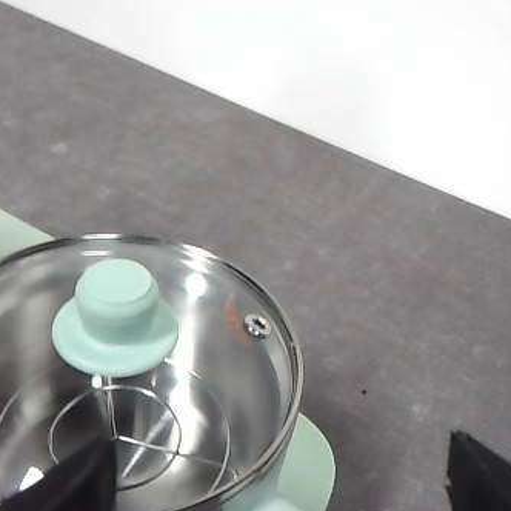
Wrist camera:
The approach-axis offset between the TCP and the lid at x=140, y=340 is 14.1 cm.
The off-center distance of the mint-green knob from the gripper centerline is 6.4 cm to the left.
The side of the gripper that the lid at x=140, y=340 is on is the left.
The gripper's remaining advance to be level with the mint-green knob is 13.4 cm.
